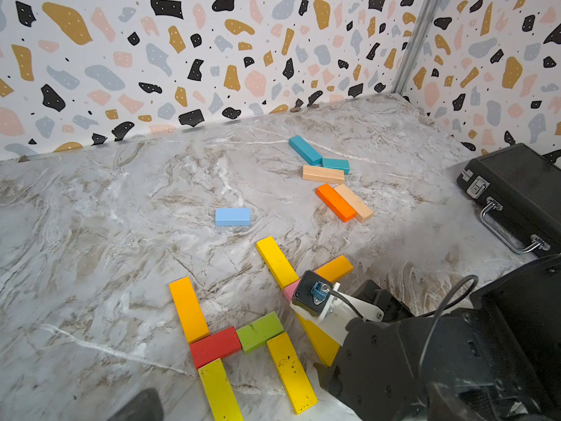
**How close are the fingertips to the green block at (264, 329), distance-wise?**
The green block at (264, 329) lies roughly 0.276 meters from the fingertips.

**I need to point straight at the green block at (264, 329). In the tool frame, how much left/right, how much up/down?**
To center the green block at (264, 329) on the tool axis, the gripper moves 0.039 meters to the left and 0.168 meters down.

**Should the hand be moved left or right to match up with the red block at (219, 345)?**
To bring the tool in line with the red block at (219, 345), nudge it left.

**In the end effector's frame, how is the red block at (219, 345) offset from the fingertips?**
The hand-frame displacement from the fingertips to the red block at (219, 345) is 0.095 meters to the left, 0.172 meters down and 0.193 meters forward.

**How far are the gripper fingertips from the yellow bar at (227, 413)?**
The distance separating the yellow bar at (227, 413) from the fingertips is 0.257 meters.

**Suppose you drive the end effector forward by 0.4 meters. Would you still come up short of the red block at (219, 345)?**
no

